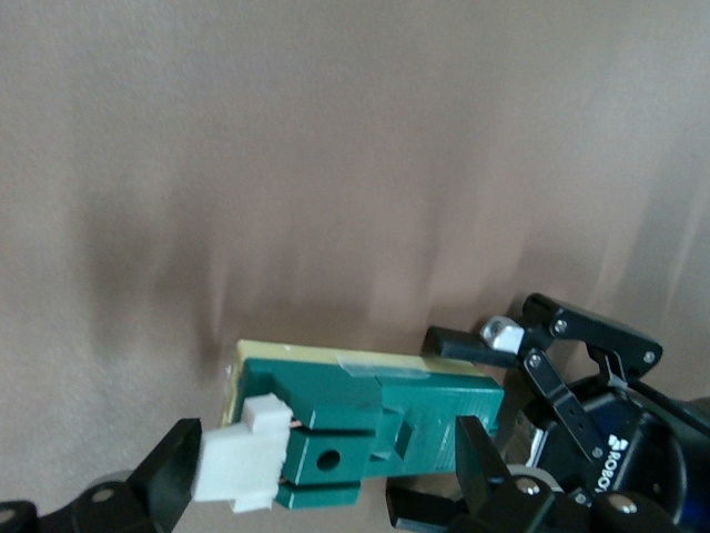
The distance from the camera to the white lever located at (240, 461) is 13.4 cm.
Of the spot at pixel (458, 29) and the spot at pixel (425, 329), the one nearer the lens is the spot at pixel (458, 29).
The z-distance from the camera to the spot at pixel (470, 124) is 18.8 cm.
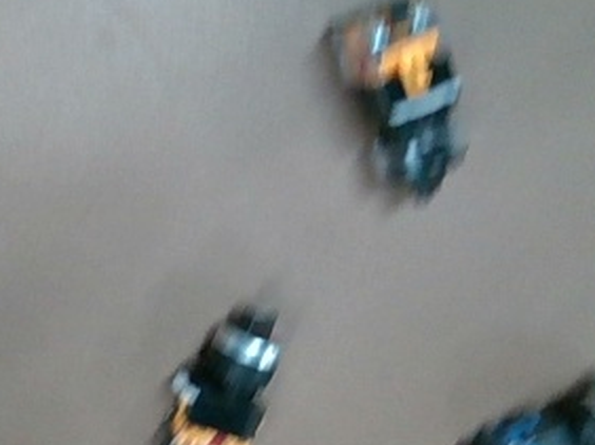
The distance from the camera to the spot at pixel (488, 395) is 38.8 cm.
Of the spot at pixel (319, 427) and the spot at pixel (28, 22), the one nearer the lens is the spot at pixel (28, 22).
The z-distance from the camera to the spot at pixel (475, 368) is 38.4 cm.
